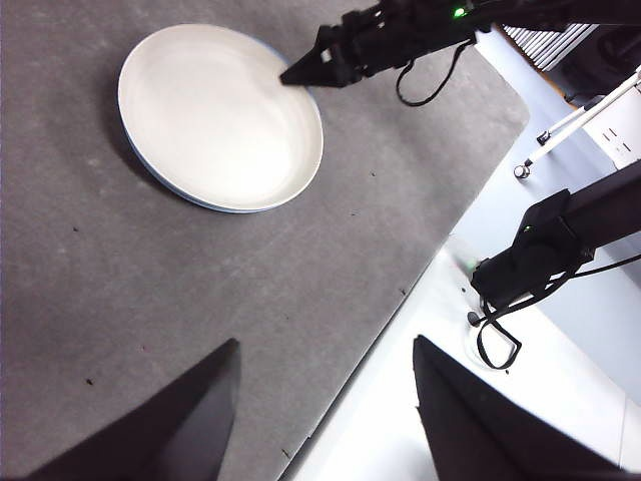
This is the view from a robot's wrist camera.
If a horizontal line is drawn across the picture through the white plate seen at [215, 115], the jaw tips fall below it.
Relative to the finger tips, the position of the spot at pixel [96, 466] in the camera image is lower.
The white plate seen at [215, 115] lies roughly 42.5 centimeters from the fingertips.
